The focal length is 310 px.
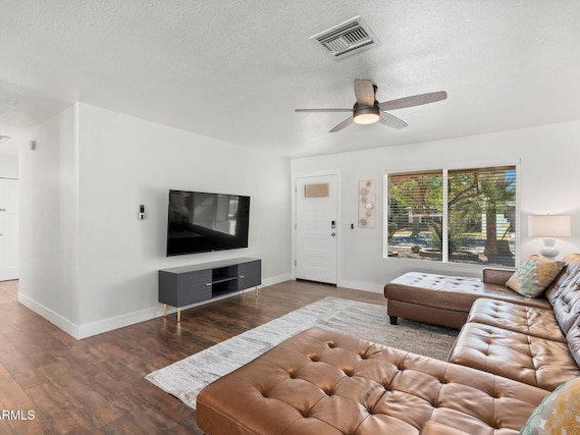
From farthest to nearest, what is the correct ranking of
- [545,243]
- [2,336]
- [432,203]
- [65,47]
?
[432,203] → [545,243] → [2,336] → [65,47]

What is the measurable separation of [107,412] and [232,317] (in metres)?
1.95

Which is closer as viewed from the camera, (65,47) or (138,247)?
(65,47)

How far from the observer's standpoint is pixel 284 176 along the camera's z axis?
6160 mm

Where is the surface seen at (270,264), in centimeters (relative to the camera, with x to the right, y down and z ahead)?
(-36, 87, 577)

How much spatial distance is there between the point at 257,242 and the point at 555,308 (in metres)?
4.04

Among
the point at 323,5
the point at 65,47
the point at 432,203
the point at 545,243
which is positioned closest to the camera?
the point at 323,5

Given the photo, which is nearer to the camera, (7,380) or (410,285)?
(7,380)

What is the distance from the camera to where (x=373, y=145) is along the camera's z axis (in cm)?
507

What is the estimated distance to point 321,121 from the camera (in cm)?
383

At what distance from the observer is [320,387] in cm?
150

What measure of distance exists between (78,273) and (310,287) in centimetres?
351

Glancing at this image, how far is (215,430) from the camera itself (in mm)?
1366

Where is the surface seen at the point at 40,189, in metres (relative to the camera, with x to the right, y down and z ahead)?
(-3.21, -0.35, 3.96)

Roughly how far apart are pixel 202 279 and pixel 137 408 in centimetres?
193

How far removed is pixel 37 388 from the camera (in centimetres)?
228

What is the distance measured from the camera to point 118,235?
3564mm

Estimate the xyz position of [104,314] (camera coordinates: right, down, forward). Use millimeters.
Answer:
(-2058, 1074, 3419)

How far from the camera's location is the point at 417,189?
4.98 m

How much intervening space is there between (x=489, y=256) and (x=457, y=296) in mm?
1648

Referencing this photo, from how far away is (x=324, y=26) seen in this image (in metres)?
1.93

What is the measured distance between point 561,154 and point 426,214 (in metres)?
1.75

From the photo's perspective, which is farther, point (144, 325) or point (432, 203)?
point (432, 203)
